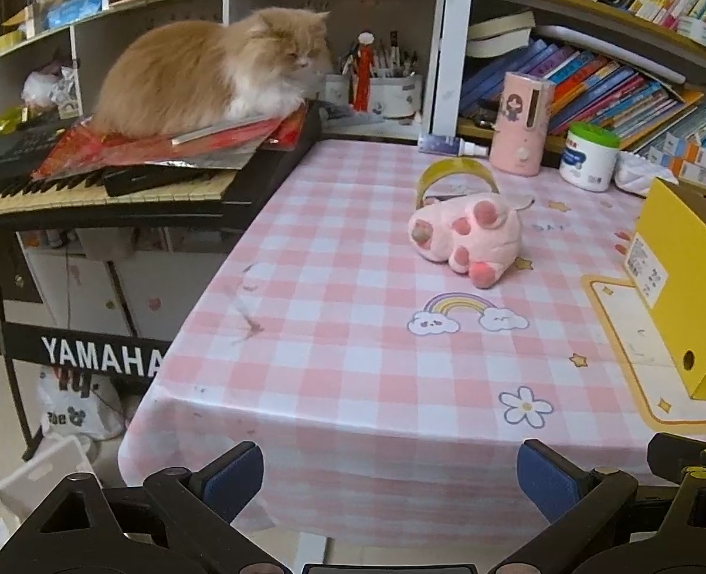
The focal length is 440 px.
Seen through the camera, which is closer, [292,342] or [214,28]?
[292,342]

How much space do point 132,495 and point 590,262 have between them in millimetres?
495

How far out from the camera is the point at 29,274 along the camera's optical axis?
1.463 m

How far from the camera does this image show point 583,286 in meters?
0.410

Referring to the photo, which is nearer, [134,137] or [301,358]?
[301,358]

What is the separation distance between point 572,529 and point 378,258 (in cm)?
37.6

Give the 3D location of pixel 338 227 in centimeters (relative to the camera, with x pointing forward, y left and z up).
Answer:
(48.4, 1.7, 6.6)

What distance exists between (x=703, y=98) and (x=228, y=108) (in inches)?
36.58

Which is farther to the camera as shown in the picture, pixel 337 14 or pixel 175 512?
pixel 337 14

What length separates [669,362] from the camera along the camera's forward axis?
0.318 metres

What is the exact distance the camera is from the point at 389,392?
293mm

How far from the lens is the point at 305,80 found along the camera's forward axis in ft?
2.136

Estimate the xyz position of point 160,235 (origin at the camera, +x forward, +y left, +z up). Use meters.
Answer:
(1.018, 0.480, 0.137)

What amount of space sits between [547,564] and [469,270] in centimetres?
35.3

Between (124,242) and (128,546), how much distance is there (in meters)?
1.119

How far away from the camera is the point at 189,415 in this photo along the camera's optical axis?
0.287 m

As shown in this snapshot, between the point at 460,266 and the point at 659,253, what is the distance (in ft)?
0.702

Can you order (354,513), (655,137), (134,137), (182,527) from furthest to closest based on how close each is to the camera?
(655,137) → (134,137) → (354,513) → (182,527)

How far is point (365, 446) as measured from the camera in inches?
10.77

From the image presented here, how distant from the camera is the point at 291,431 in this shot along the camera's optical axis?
278mm

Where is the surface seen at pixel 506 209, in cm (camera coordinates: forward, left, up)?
(37.3, -13.6, 7.2)

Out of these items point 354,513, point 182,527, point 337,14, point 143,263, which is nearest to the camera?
point 182,527

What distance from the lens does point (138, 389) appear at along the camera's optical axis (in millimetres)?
1072
